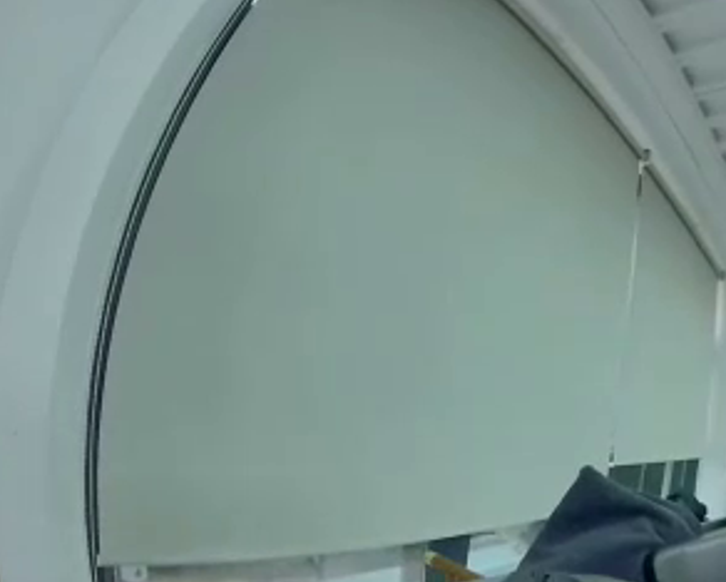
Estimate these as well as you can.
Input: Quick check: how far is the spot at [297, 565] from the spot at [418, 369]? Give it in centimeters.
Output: about 83.9 cm
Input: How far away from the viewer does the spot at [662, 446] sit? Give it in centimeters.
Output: about 151.6 cm
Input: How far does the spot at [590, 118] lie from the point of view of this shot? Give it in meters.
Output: about 1.519 m
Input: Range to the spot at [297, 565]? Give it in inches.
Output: about 44.5 in
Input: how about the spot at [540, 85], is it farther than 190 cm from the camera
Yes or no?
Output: no
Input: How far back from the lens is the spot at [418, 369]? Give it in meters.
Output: about 0.947 m
